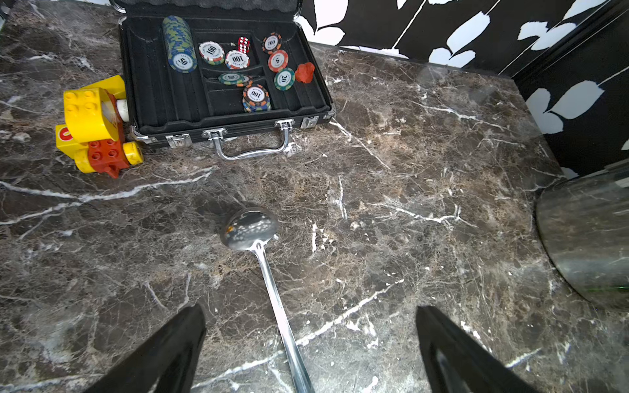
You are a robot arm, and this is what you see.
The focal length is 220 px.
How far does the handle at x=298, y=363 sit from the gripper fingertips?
217 mm

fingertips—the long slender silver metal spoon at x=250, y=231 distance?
181 mm

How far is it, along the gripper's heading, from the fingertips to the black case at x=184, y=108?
274 mm

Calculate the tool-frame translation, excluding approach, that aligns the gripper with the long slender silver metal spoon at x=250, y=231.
Left by 70 mm, down by 71 mm

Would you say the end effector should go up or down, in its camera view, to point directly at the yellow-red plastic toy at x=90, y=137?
Up

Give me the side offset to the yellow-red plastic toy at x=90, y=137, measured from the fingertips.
Left by 241 mm

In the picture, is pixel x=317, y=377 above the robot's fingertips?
No

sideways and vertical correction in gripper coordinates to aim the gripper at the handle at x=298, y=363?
Left by 13 mm, down by 200 mm

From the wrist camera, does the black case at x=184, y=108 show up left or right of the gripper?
Left

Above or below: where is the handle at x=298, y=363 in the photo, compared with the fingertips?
Below

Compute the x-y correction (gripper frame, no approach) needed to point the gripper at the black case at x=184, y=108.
Left by 181 mm, up by 43 mm

